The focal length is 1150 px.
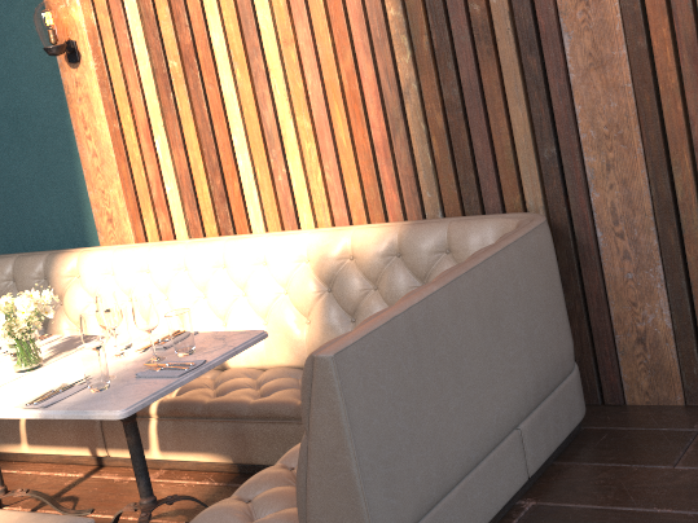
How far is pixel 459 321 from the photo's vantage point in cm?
371

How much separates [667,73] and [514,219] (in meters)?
0.82

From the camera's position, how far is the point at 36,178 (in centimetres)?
627

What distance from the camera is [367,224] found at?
4989mm

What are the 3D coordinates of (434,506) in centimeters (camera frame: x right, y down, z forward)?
(26, 74, 354)

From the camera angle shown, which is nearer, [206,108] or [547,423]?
[547,423]

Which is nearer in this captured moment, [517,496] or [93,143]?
[517,496]

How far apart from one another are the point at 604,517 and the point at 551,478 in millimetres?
397

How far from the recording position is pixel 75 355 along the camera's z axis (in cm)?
456

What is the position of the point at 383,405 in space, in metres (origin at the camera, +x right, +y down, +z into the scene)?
(0.10, 0.41, 3.33)

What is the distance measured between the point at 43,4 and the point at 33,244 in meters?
1.42

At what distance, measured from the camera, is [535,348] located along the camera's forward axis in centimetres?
415

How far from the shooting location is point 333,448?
3230 millimetres

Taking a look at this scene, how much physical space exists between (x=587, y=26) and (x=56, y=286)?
3.08 metres

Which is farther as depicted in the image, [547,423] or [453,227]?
[453,227]

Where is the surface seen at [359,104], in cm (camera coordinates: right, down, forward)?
(4, -68, 494)

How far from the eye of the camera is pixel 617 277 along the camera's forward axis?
4531 millimetres

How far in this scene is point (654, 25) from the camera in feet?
13.6

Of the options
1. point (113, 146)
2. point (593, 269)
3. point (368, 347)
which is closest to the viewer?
point (368, 347)

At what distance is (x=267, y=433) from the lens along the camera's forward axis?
4.67 m

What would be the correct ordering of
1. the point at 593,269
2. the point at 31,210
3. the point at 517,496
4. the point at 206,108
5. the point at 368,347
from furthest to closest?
the point at 31,210
the point at 206,108
the point at 593,269
the point at 517,496
the point at 368,347

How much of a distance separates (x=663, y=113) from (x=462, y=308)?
1180mm

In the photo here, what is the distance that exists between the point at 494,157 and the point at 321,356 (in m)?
1.80
